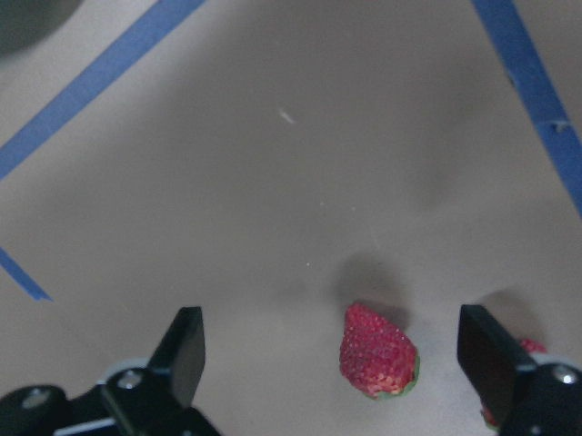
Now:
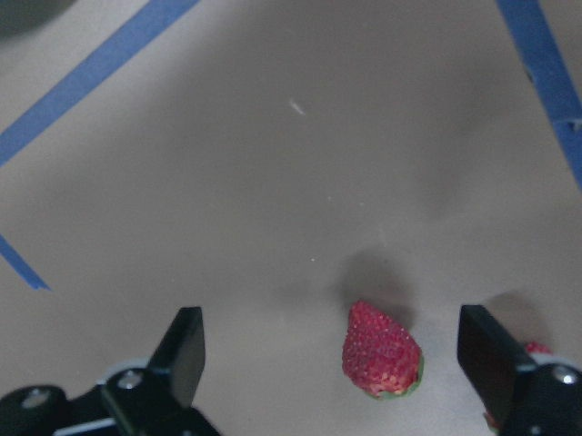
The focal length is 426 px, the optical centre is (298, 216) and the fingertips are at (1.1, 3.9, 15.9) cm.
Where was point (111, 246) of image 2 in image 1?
[109, 256]
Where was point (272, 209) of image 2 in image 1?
[266, 216]
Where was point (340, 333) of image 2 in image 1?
[337, 335]
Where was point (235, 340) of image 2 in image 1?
[236, 344]
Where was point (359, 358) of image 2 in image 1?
[356, 359]
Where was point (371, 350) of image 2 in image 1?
[367, 351]
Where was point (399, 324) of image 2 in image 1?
[394, 325]
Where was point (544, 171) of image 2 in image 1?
[529, 171]
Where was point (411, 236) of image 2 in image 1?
[402, 239]
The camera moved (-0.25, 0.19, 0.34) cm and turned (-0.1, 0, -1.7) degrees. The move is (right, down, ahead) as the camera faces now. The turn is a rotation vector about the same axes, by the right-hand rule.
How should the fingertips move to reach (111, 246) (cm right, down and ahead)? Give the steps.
In image 1: (109, 256)
Lens distortion: small
Corrected for the turn = (109, 256) rotated by (0.1, 0, 1.7) degrees = (108, 250)
Shift in y = 250 - 246 = 4 px, too small to triangulate
Estimated depth ≈ 19.2 cm
Right of the camera = (x - centre x) * depth / focal length = (111 - 298) * 19.2 / 426 = -8.4 cm
Down from the camera = (y - centre y) * depth / focal length = (246 - 216) * 19.2 / 426 = 1.4 cm
Offset = (right, down, depth) - fingertips = (-8.4, 1.4, 19.2) - (1.1, 3.9, 15.9) = (-9.5, -2.5, 3.3) cm
Would closing now pinch that exact spot? no
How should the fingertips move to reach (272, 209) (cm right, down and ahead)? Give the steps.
In image 1: (266, 216)
Lens distortion: small
Corrected for the turn = (266, 216) rotated by (0.1, 0, 1.7) degrees = (266, 214)
Shift in x = 266 - 272 = -6 px, too small to triangulate
Estimated depth ≈ 16.7 cm
Right of the camera = (x - centre x) * depth / focal length = (272 - 298) * 16.7 / 426 = -1.0 cm
Down from the camera = (y - centre y) * depth / focal length = (209 - 216) * 16.7 / 426 = -0.3 cm
Offset = (right, down, depth) - fingertips = (-1.0, -0.3, 16.7) - (1.1, 3.9, 15.9) = (-2.1, -4.2, 0.8) cm
Would closing now pinch that exact spot? no
